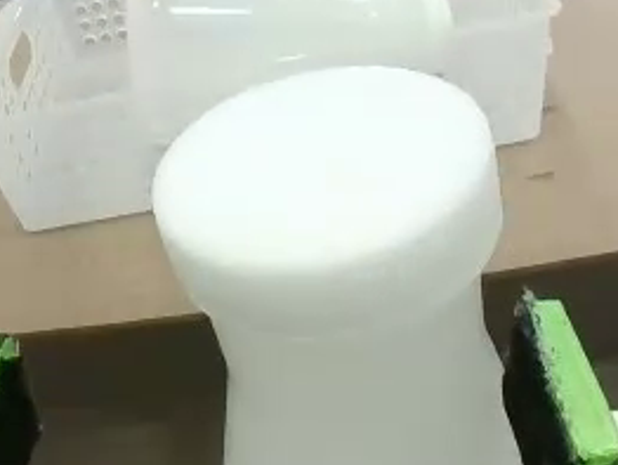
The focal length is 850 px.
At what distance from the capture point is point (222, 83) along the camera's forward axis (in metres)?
0.407

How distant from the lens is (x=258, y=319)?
0.390 ft

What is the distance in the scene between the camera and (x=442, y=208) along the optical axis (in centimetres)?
12.2

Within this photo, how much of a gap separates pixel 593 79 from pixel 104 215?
27.0 cm

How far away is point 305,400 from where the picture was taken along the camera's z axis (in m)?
0.126

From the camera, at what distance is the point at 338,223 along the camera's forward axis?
0.119 m

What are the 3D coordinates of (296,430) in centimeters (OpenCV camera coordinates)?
(-0.2, 3.1, 13.0)

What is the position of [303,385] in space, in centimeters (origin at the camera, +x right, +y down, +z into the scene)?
(-0.1, 2.3, 12.5)

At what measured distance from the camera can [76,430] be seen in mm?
316

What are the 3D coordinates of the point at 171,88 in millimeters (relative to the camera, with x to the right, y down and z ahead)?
(-61, -63, 373)

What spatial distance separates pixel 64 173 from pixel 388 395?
12.01 inches

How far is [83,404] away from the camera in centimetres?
32.3

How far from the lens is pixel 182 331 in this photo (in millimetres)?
316

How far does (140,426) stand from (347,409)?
20.4 cm

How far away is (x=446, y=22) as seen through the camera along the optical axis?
0.435 meters

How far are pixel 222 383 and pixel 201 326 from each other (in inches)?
0.92
